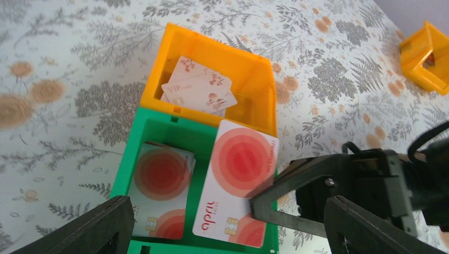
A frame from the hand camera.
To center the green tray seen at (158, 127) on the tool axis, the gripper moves 6.9 centimetres left and 2.4 centimetres down.
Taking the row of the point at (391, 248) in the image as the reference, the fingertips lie above it.
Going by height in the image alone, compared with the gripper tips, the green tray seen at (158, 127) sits higher.
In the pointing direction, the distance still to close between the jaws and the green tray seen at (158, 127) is 12.9 centimetres.
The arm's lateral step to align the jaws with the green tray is 6.9 centimetres left.
